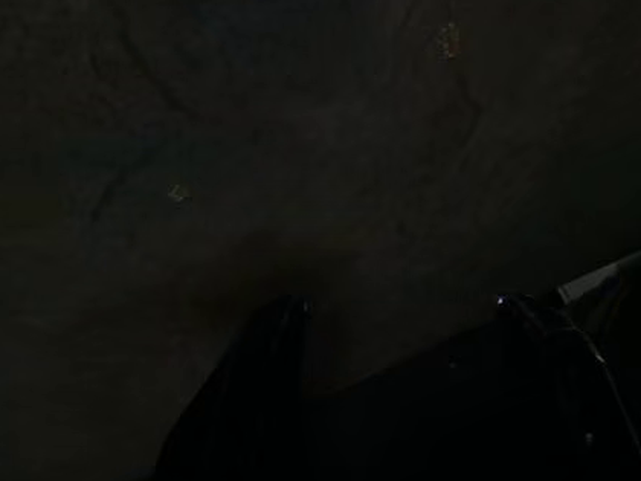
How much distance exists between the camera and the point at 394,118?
23.8 centimetres

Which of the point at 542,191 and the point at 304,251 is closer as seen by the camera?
the point at 304,251

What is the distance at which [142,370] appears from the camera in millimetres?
356

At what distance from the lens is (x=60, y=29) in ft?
0.470

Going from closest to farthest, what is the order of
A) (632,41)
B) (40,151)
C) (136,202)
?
(40,151)
(136,202)
(632,41)

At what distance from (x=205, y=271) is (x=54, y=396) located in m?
0.125

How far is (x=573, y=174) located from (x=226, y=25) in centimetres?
31.1

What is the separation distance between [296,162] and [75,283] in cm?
9.7

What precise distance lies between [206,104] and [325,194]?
9.4 centimetres

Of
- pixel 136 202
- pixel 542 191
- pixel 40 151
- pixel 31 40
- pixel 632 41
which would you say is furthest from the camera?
pixel 542 191

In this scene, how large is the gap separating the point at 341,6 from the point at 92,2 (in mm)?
66

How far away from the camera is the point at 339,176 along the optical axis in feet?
0.854

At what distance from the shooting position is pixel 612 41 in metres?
0.259

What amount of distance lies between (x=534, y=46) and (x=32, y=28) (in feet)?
0.578

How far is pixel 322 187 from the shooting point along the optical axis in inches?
10.31

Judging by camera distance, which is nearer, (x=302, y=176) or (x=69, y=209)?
(x=69, y=209)

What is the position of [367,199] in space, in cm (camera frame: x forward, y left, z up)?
(29.3, -2.2, 1.9)

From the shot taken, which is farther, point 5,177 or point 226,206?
point 226,206

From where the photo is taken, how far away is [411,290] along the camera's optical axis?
47.8 cm

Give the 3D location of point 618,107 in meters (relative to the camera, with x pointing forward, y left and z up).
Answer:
(0.331, -0.164, 0.073)

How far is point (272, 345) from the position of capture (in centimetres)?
10.4

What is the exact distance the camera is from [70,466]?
16.94 inches

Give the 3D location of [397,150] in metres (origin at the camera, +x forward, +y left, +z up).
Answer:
(0.262, -0.033, 0.038)
